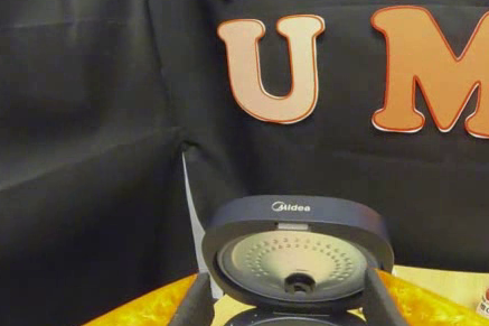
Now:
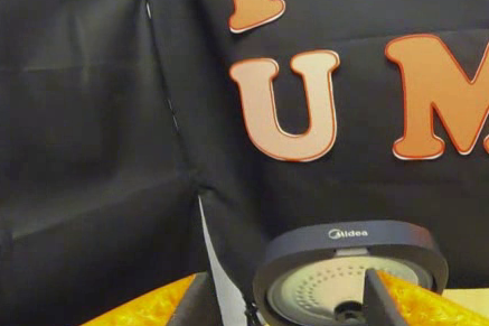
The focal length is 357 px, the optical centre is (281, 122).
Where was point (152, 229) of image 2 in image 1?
[133, 184]
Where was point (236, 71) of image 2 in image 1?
[224, 30]
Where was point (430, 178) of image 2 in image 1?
[407, 152]
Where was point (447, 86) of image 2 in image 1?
[432, 61]
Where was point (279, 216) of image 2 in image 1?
[258, 176]
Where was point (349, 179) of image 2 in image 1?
[327, 146]
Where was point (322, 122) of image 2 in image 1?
[304, 86]
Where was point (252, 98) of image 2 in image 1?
[238, 57]
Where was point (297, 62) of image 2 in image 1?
[283, 24]
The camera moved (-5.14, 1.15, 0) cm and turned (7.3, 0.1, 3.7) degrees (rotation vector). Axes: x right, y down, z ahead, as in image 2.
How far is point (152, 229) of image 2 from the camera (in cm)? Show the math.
Match in image 1: (133, 184)
Lens distortion: too large to triangulate
Depth ≈ 95.6 cm
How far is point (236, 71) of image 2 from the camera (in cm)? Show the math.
Match in image 1: (224, 30)
Lens distortion: too large to triangulate
Depth ≈ 103.8 cm
